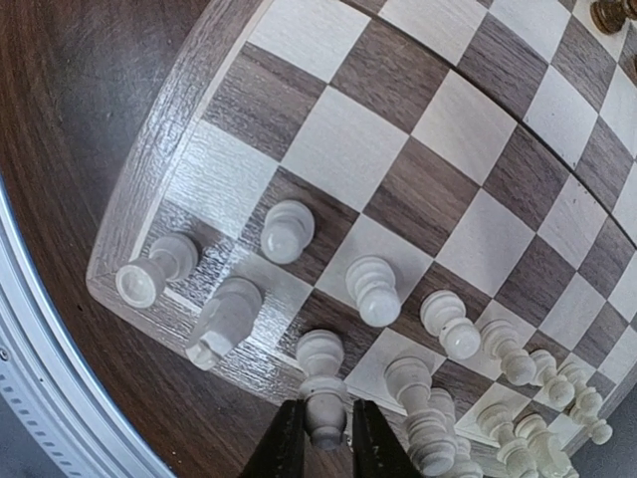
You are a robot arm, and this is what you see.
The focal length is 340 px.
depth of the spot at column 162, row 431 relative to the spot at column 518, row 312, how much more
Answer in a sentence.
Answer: Behind the spot at column 518, row 312, at a greater camera distance, sits the spot at column 162, row 431, by 4.6 cm.
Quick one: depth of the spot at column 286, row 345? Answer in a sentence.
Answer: The z-distance from the camera to the spot at column 286, row 345 is 12.1 cm.
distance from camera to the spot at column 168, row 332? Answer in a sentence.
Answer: The distance from the camera to the spot at column 168, row 332 is 12.0 cm.
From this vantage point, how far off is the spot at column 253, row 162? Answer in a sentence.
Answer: The depth at the spot at column 253, row 162 is 10.5 cm.
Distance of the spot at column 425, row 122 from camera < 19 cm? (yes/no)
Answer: Yes.
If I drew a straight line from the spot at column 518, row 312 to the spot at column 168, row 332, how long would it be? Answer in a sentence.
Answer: As the crow flies, the spot at column 518, row 312 to the spot at column 168, row 332 is 13.9 cm.
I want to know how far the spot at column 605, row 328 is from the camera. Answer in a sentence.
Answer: The distance between the lens and the spot at column 605, row 328 is 12.1 cm.
